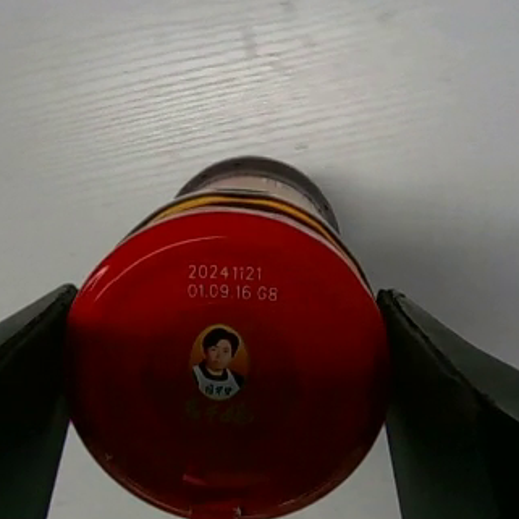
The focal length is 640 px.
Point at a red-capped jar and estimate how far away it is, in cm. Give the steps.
Pixel: (230, 358)
Opposite edges: (107, 469), (352, 256)
Apparent size = sqrt((352 - 107)^2 + (469 - 256)^2) = 325 px
Real size: about 6.3 cm
Depth = focal length * real size / apparent size = 640 * 6.3 / 325 = 12.4 cm
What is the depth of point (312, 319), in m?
0.12
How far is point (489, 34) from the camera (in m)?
0.27
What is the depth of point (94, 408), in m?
0.12
